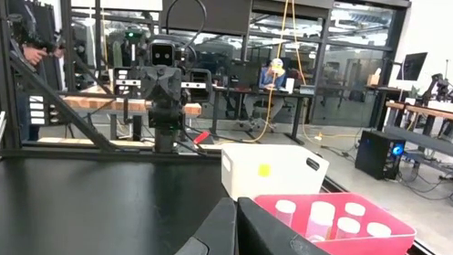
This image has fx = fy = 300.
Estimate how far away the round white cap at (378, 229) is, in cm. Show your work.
True size ~ 2.9 cm
Endpoints: (367, 229), (391, 229)
Size in pixels = 391 - 367 = 24 px
Depth = focal length * true size / size in pixels = 300 * 2.9 / 24 = 36.2 cm
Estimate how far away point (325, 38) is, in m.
4.886
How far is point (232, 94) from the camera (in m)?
4.625
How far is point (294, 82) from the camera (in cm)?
448.2
